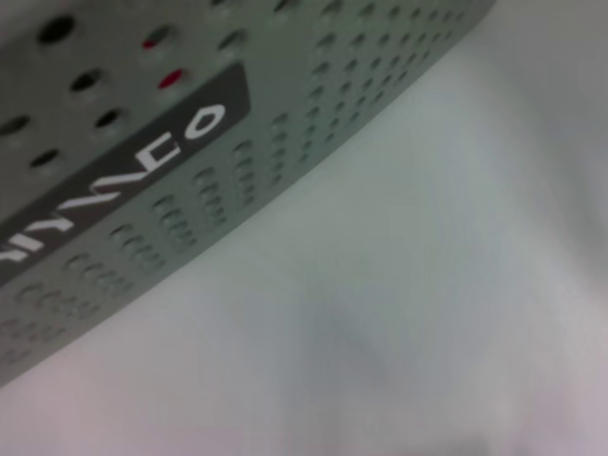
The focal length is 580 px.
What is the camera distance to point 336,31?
0.109m

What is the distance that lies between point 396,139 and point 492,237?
0.049m

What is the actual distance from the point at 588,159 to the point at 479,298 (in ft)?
0.222

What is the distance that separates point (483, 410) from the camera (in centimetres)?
19.2

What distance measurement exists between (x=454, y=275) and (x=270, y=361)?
70 millimetres

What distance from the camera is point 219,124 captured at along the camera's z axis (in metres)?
0.106

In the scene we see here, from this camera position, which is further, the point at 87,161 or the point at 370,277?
the point at 370,277

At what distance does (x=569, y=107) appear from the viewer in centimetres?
21.7

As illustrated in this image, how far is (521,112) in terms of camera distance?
0.215 metres

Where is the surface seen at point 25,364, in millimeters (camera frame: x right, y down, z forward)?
(-73, 35, 156)

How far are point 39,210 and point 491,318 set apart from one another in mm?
156

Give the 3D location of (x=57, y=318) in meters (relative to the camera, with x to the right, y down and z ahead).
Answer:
(-0.057, 0.021, 0.140)

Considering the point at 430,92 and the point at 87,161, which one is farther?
the point at 430,92

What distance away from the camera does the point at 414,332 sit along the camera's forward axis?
0.196 meters

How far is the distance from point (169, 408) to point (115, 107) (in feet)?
0.427

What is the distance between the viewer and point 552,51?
222 mm

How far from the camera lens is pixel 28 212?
0.087m

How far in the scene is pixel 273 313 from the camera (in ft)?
0.635

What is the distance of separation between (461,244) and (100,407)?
131mm

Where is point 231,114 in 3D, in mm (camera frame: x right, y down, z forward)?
(-12, -21, 106)

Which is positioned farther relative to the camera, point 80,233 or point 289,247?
point 289,247
